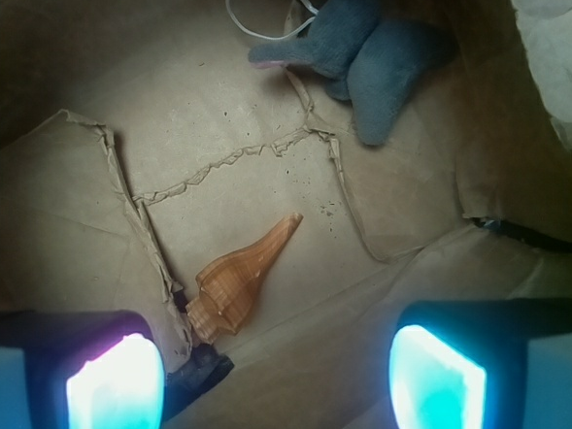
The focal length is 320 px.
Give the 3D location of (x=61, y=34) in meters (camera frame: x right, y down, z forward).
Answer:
(-0.110, -0.089, 0.142)

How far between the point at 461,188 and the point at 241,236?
0.126m

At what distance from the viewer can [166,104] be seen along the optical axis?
0.176 meters

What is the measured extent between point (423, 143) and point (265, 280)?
0.117 metres

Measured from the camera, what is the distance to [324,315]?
0.579ft

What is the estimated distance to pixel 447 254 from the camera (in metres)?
0.180

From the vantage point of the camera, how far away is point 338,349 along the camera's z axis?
175 millimetres

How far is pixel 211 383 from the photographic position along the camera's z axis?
0.169 meters

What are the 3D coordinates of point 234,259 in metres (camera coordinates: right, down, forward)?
(-0.027, 0.024, 0.166)

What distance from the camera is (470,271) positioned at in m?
0.179

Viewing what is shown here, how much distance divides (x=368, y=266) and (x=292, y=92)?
10.5cm

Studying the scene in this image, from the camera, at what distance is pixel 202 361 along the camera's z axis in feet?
0.551

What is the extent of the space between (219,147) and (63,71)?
0.092 meters

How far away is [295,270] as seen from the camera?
0.177m

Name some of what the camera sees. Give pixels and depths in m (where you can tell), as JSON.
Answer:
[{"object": "white rubber band", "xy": [262, 16]}, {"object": "orange-tan spiral shell", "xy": [240, 280], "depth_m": 0.163}, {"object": "grey plush toy", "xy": [368, 50], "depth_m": 0.141}]
